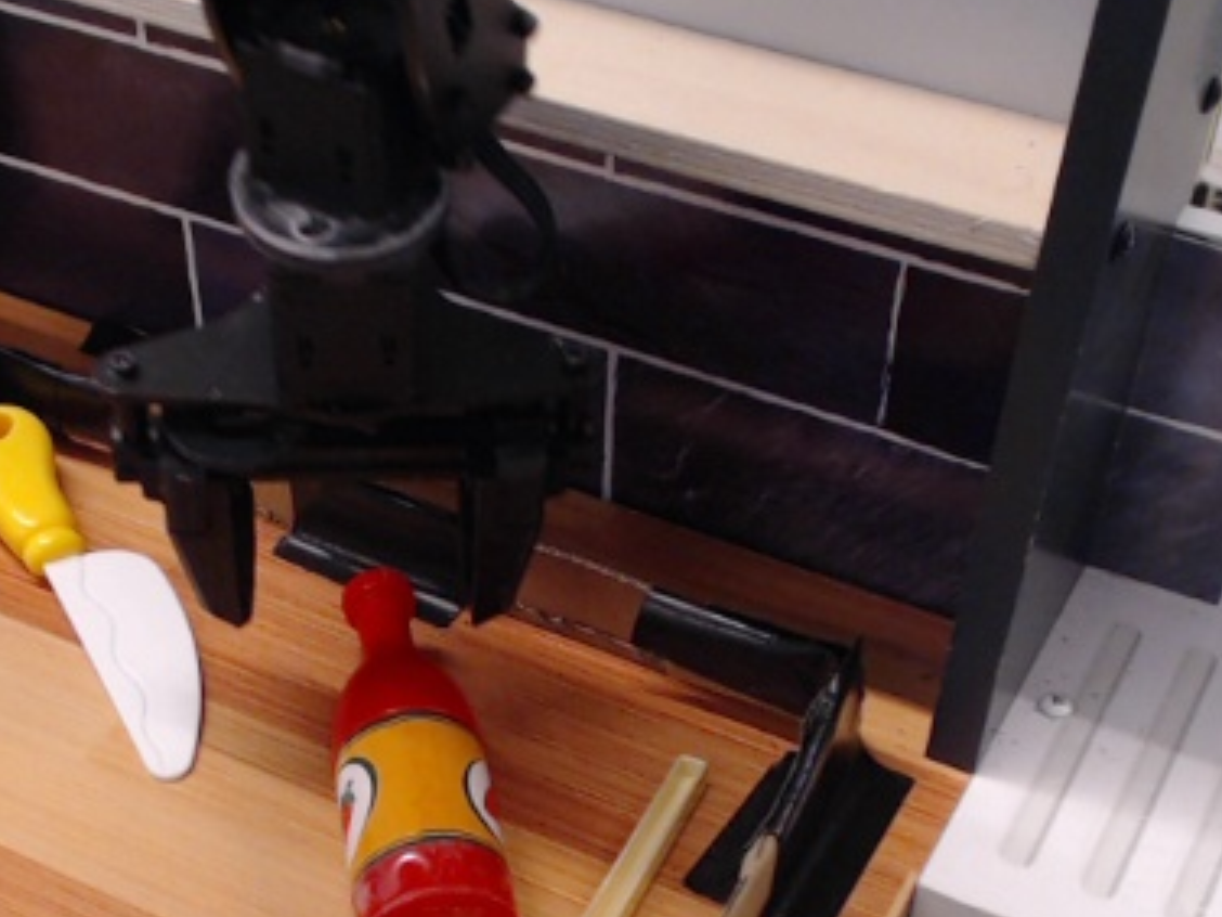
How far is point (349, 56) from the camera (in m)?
0.332
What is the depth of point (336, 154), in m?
0.345
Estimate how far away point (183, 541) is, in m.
0.420
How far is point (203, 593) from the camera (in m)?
0.435
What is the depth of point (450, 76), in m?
0.338
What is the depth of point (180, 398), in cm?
39.7
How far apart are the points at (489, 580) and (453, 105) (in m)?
0.119
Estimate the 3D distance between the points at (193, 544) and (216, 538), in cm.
0.5
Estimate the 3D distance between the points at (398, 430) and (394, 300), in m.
0.045
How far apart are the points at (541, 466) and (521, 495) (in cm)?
0.9
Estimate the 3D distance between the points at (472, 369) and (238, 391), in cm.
4.7
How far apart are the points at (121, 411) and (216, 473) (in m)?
0.023
